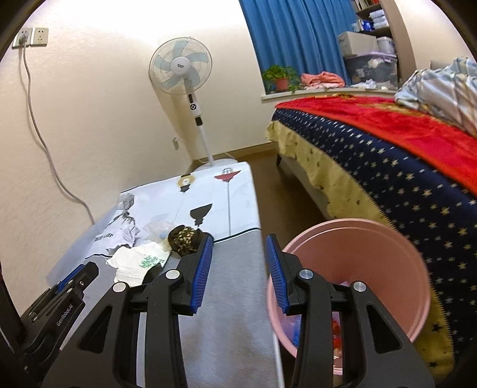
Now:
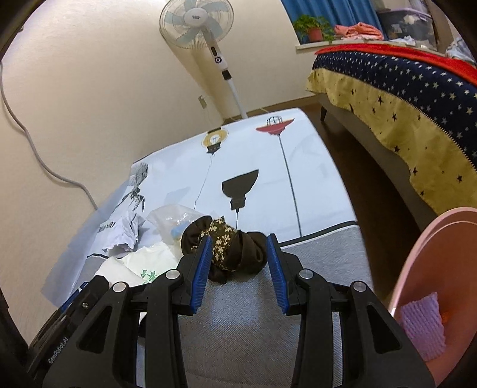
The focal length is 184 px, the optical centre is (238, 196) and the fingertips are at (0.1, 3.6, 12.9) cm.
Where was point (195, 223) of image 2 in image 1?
[175, 228]
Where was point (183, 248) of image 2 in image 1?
[169, 241]
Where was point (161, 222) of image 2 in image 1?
[153, 230]
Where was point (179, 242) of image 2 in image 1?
[166, 239]
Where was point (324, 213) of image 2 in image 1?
[242, 225]
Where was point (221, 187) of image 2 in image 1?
[189, 213]
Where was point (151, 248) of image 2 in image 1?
[147, 244]
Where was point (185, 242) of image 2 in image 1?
[170, 237]
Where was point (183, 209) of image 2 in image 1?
[166, 223]
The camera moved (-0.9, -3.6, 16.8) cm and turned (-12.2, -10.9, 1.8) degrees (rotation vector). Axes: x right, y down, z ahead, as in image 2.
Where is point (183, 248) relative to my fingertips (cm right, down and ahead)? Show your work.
In image 1: (169, 241)
Lens distortion: small
With the camera's turn undone = (169, 241) rotated by (12.2, 10.9, -1.8) degrees = (209, 201)
Disparity in y = 201 - 248 = -47 px
Pixels from centre = 201 - 196 = 5 px
Depth = (focal length × move down - pixels from centre × move ahead) / disparity = (184 × (-3.6) - 5 × 16.8) / (-47) = (-662.4 - 84) / (-47) = -746.4 / (-47) = 15.9 cm
Right of the camera ≈ -5.1 cm
Down from the camera ≈ 4.8 cm
Offset = (right, down, depth) - fingertips = (-5.1, 4.8, 15.9) - (0.1, 3.6, 12.9) = (-5.2, 1.2, 3.0) cm
Between the fingers? no
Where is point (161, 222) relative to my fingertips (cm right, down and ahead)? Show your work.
In image 1: (153, 230)
Lens distortion: too large to triangulate
Estimated depth ≈ 22.6 cm
Right of the camera ≈ -10.2 cm
Down from the camera ≈ 3.4 cm
Offset = (right, down, depth) - fingertips = (-10.2, 3.4, 22.6) - (0.1, 3.6, 12.9) = (-10.3, -0.2, 9.7) cm
Between the fingers? no
